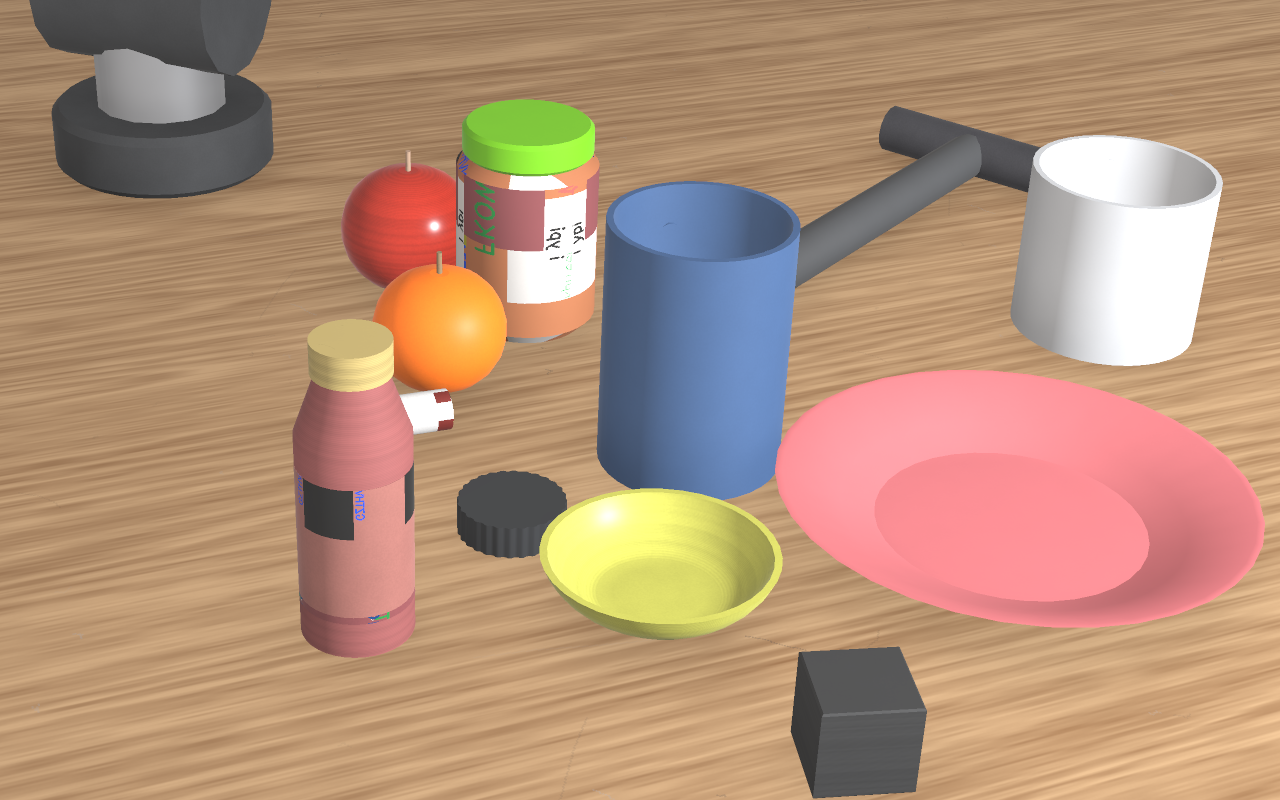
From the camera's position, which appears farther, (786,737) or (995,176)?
(995,176)

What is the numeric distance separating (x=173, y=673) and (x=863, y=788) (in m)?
0.253

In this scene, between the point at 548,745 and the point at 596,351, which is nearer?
the point at 548,745

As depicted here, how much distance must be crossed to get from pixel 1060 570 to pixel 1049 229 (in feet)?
0.711

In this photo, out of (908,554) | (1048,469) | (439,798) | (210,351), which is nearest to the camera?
(439,798)

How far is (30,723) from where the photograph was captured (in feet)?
2.363

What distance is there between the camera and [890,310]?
1.033 meters

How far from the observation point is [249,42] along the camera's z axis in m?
1.124

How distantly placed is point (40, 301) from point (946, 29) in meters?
0.684

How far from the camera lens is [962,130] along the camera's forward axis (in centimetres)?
118.1

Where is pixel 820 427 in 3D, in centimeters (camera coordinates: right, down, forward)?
(7.8, 1.2, 88.8)

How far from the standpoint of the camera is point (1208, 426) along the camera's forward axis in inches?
37.16

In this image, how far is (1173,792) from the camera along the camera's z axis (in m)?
0.715

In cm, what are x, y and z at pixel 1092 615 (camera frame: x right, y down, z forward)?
(17.2, 8.2, 77.9)

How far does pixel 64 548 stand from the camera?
816 millimetres

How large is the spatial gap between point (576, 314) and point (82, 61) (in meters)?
0.472

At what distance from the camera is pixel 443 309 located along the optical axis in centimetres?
90.5
